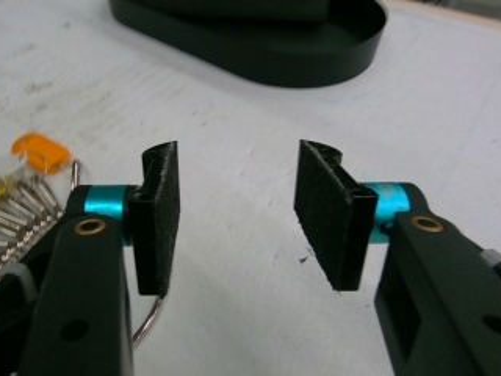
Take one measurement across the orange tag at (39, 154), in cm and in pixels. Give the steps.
True size ~ 2.2 cm
Opposite edges: (34, 167), (48, 138)
Size in pixels = sqrt((48 - 34)**2 + (167 - 138)**2) = 32 px
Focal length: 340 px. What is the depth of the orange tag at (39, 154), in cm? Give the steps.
Distance = focal length * true size / size in pixels = 340 * 2.2 / 32 = 23.4 cm
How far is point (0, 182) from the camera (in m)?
0.20
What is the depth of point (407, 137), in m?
0.23
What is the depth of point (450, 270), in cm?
6.2
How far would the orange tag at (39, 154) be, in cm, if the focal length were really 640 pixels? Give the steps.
Distance = focal length * true size / size in pixels = 640 * 2.2 / 32 = 44.0 cm
